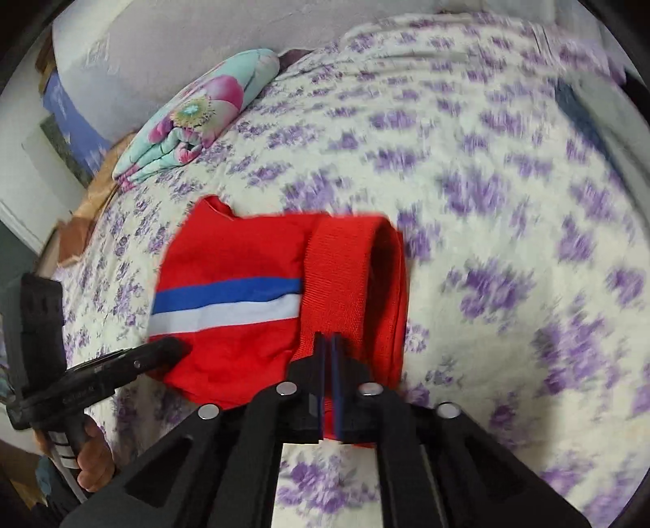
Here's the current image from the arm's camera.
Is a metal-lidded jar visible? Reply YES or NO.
NO

Give the pixel coordinates of the folded floral blanket.
(194, 110)

In three-dimensional space, how far apart are the point at (235, 245) and the point at (421, 326) (cm)?
They're about 13.4 centimeters apart.

